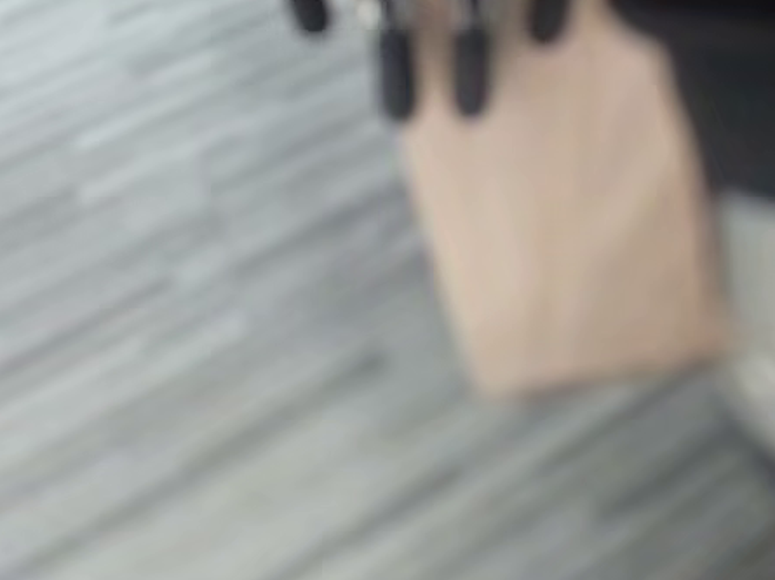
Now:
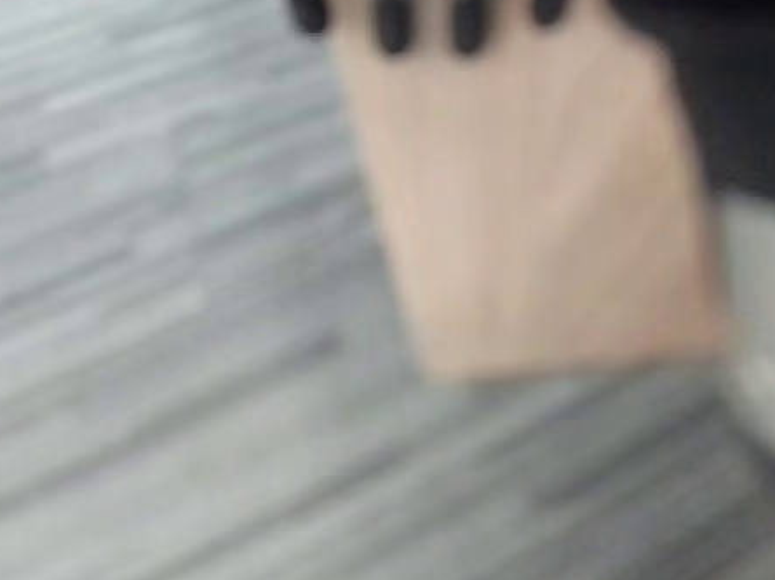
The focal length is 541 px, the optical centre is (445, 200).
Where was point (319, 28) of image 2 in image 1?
on the gripper
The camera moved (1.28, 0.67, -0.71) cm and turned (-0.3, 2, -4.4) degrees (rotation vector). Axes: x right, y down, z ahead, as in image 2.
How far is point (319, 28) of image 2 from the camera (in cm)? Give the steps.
In image 1: it moves with the camera, so can't triangulate
Depth: about 16.5 cm
